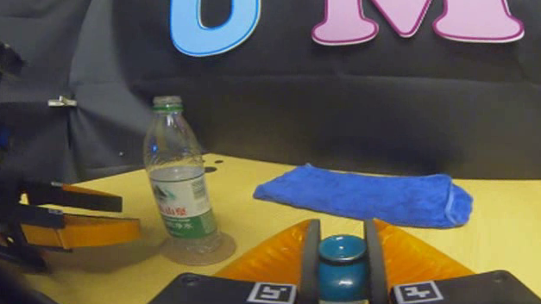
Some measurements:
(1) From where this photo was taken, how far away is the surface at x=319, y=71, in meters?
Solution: 0.458 meters
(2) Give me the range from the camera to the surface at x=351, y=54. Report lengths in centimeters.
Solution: 41.1 centimeters
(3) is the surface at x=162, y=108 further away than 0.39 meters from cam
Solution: no
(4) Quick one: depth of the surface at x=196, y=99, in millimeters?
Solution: 682 millimeters
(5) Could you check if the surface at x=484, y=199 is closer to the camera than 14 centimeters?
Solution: no
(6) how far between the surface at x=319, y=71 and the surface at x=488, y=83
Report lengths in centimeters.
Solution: 30.8 centimeters
